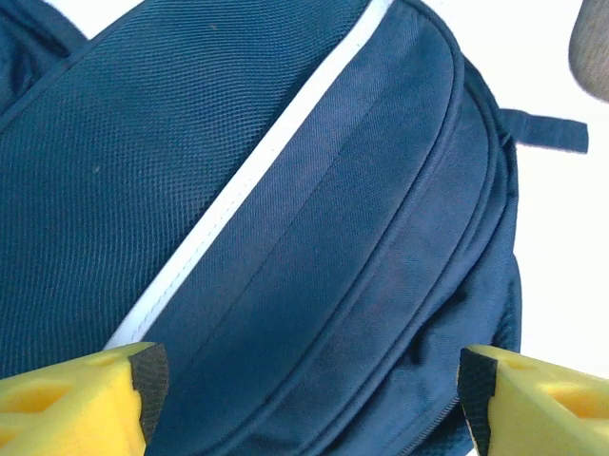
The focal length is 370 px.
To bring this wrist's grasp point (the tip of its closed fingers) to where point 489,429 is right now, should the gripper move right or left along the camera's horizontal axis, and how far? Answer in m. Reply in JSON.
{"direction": "right", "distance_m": 0.038}

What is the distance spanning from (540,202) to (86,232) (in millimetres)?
275

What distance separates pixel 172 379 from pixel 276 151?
0.314 ft

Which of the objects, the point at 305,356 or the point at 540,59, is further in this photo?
the point at 540,59

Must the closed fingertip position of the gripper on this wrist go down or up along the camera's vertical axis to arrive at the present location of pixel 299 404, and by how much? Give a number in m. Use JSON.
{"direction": "down", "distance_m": 0.036}

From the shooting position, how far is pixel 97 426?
6.6cm

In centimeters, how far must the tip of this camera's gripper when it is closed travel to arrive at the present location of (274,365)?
5.3

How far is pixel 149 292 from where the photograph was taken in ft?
0.446

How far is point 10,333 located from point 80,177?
0.206ft

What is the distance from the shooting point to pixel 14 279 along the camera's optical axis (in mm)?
137

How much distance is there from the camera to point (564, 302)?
0.800 ft

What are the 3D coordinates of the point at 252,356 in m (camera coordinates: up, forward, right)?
(-0.049, 0.140, -0.020)

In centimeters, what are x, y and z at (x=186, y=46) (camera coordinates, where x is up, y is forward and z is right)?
(8.4, 16.9, -5.5)

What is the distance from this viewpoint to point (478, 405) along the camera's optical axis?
3.26 inches

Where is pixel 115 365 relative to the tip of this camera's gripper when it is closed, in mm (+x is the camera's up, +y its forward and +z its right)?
(6, -17, -40)

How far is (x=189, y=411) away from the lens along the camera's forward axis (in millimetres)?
134

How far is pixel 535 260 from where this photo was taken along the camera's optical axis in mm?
249

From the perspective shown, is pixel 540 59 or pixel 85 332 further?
pixel 540 59

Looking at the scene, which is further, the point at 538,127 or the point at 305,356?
the point at 538,127

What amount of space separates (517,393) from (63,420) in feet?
0.256

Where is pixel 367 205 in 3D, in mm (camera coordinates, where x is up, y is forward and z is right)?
(9, 155, 26)

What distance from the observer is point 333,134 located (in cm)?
16.0

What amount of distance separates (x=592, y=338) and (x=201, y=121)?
10.76 inches

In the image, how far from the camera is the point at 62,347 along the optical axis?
0.131m

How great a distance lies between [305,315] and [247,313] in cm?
2.3
